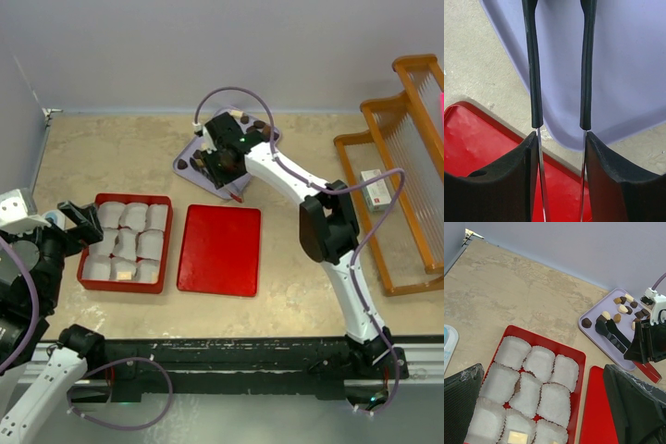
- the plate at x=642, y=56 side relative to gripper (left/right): right
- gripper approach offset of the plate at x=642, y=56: 66 millimeters
